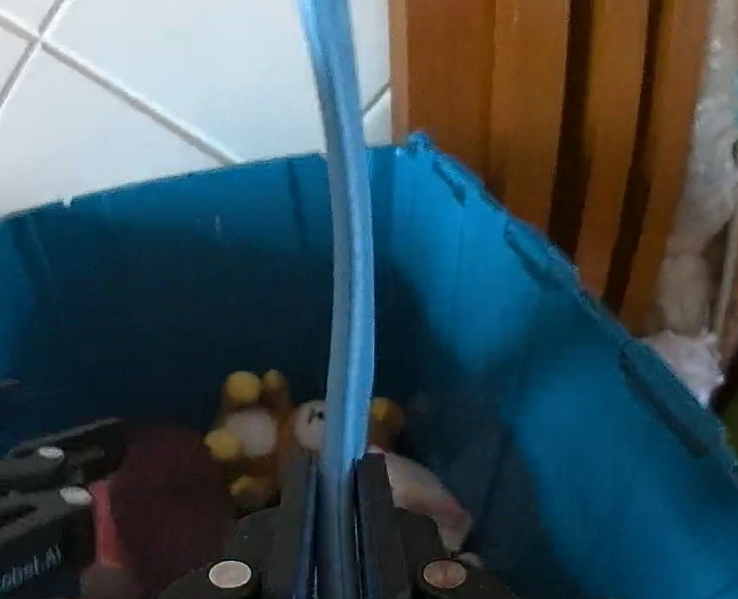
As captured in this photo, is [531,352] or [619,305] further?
[619,305]

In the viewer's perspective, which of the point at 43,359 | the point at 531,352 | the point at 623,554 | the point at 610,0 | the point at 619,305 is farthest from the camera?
the point at 619,305

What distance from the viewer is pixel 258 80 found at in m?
0.62

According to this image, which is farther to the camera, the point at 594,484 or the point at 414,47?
the point at 414,47

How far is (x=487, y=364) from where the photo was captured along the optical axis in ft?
1.12

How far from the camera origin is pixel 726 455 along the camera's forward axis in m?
0.16

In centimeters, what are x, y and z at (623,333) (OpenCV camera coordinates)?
(11.3, 1.4, 21.8)

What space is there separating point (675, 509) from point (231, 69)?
0.63 meters

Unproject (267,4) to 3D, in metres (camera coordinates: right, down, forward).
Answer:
(-0.117, -0.360, 0.573)

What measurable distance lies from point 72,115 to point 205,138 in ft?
0.58

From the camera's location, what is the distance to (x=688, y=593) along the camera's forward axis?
166 millimetres

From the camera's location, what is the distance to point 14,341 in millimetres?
361

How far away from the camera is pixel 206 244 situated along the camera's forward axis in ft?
1.45

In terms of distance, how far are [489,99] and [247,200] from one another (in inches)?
13.86

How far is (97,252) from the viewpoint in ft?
1.37

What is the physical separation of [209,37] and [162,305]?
344mm

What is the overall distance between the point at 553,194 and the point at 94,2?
0.65 meters

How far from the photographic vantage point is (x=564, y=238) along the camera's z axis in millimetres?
756

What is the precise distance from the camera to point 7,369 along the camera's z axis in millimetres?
340

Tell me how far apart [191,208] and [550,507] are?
1.145 ft

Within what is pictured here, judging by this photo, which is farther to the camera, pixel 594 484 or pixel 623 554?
pixel 594 484

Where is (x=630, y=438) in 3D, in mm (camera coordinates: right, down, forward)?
(115, 59, 208)

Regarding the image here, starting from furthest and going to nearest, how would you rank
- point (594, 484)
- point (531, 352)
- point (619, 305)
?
point (619, 305) → point (531, 352) → point (594, 484)
